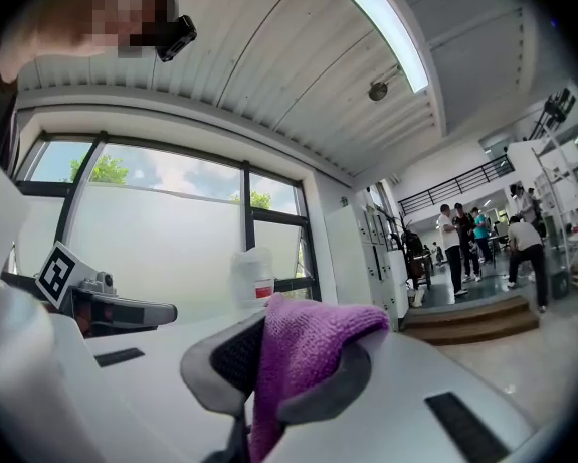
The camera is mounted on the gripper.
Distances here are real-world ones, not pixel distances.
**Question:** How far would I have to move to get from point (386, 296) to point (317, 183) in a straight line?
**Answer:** 1773 millimeters.

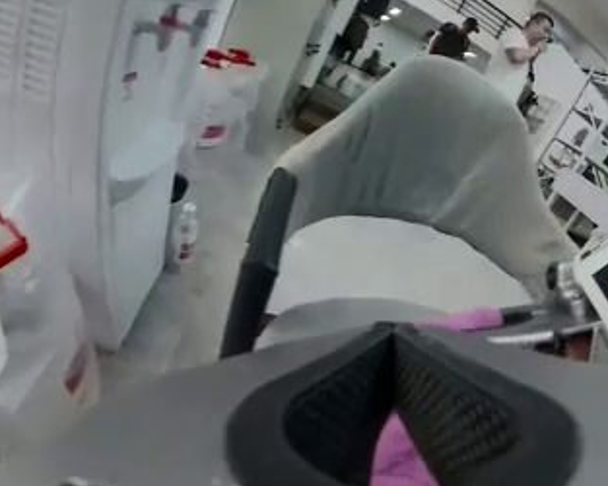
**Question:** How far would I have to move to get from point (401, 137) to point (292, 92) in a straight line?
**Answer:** 1555 millimeters.

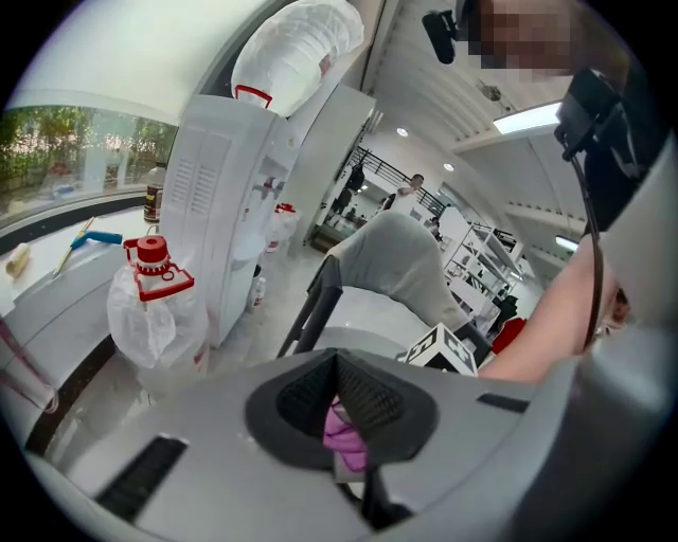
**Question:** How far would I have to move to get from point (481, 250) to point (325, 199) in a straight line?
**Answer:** 3041 millimeters.

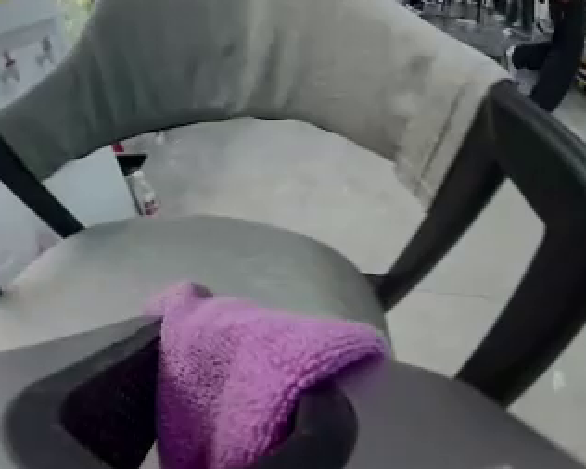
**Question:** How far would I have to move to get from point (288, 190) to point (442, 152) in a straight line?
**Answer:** 913 millimeters.

